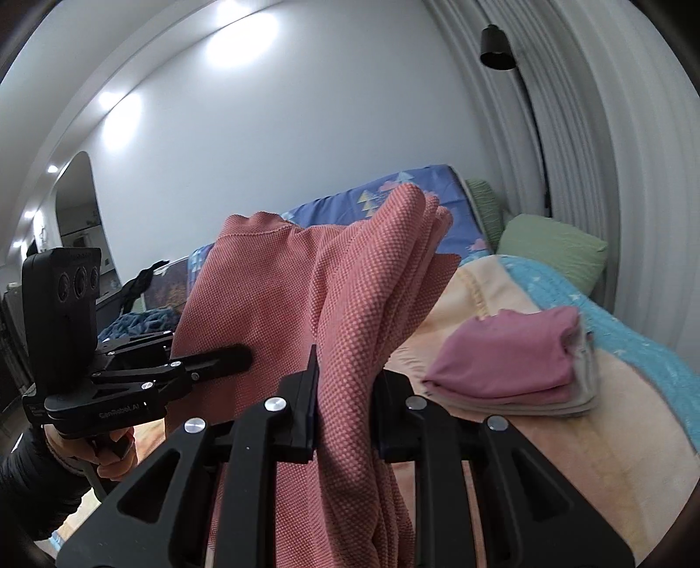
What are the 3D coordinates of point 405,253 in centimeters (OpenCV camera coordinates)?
(2.2, -1.2, 10.1)

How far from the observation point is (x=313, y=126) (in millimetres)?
1231

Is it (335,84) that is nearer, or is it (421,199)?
(421,199)

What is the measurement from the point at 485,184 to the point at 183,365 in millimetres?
1340

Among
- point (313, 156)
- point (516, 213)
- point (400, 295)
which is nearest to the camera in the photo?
point (400, 295)

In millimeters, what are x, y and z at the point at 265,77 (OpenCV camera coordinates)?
(-465, -1181, 1136)

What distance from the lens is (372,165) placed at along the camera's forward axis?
1284mm

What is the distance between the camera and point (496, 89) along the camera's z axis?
79.2 cm

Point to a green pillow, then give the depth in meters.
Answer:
[551,249], 0.632 meters

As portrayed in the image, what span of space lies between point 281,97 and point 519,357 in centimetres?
154.7

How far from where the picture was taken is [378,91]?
1157 mm

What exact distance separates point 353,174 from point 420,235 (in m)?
1.30

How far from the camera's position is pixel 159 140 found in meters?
1.26

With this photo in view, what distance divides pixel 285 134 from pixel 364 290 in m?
1.44

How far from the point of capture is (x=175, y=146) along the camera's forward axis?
1.27 m

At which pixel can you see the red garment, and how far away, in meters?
[350, 284], 0.102 meters

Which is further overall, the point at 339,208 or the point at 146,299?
the point at 146,299

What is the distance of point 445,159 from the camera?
1254mm

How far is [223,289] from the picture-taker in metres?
0.17

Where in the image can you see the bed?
(591, 437)
